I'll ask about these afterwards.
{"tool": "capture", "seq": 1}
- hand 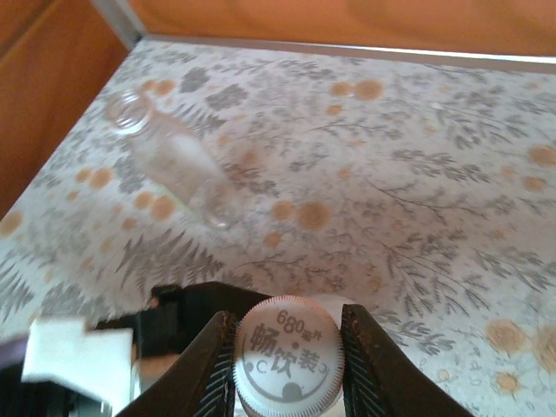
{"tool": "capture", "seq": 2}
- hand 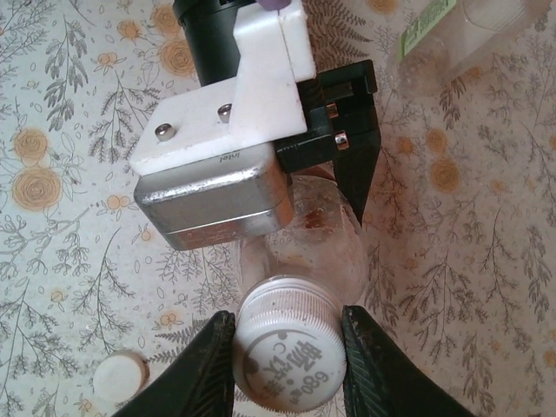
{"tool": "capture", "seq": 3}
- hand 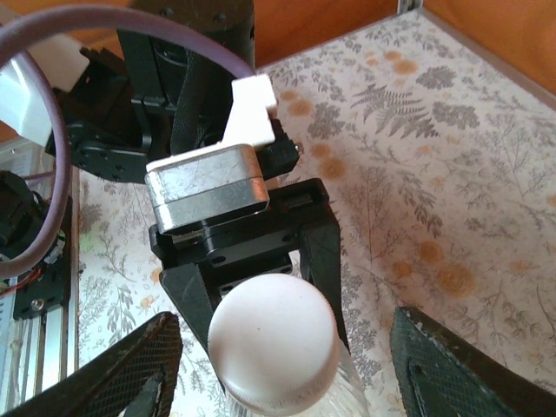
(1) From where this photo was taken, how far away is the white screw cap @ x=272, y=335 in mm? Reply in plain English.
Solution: Maybe 98 mm.
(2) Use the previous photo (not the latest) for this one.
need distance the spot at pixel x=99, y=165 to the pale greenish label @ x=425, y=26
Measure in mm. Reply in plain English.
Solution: Roughly 319 mm.
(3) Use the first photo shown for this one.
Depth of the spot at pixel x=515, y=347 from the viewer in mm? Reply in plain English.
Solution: Around 292 mm.
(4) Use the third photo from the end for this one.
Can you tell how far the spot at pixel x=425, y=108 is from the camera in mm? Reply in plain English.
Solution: Around 430 mm.
